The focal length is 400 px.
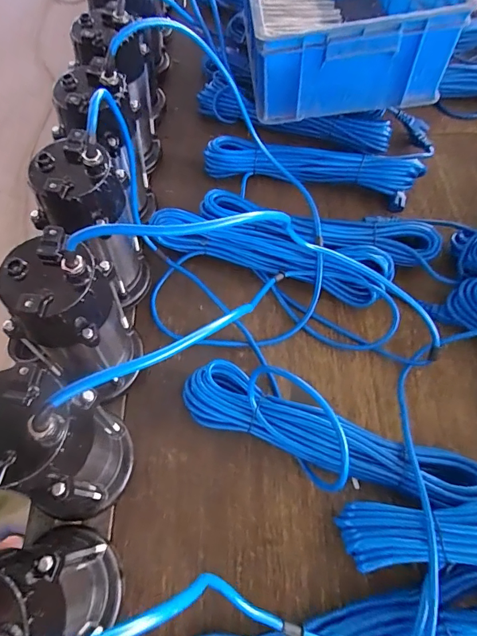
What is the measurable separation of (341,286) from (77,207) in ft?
1.218

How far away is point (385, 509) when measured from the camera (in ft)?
1.466

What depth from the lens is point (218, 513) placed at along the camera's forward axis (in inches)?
19.24

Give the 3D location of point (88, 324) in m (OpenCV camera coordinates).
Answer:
(-0.139, 0.006, 0.359)

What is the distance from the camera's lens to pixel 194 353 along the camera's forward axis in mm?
562

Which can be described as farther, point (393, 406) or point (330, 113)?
point (330, 113)

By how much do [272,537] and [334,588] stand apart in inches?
3.05

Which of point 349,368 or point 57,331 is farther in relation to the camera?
point 349,368

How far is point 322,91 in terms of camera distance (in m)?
0.647

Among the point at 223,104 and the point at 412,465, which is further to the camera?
the point at 223,104

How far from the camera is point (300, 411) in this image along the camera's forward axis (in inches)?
19.31

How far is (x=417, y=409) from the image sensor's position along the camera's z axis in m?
0.565

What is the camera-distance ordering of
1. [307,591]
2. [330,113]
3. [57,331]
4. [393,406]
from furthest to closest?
[330,113] > [393,406] > [307,591] > [57,331]

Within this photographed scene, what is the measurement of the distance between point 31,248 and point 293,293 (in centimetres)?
37.6

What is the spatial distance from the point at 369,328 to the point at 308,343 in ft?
0.295

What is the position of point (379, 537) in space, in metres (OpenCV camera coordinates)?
(0.137, 0.217, 0.435)

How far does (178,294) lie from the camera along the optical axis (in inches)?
23.34

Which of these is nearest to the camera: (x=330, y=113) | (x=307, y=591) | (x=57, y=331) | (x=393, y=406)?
(x=57, y=331)

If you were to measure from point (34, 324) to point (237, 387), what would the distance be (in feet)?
0.849

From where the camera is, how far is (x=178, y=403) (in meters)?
0.531

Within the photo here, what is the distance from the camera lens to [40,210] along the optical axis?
16.06 inches

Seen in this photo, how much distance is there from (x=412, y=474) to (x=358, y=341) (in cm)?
17.5

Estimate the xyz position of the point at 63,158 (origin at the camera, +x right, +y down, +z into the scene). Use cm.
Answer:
(-18.1, -16.5, 39.2)
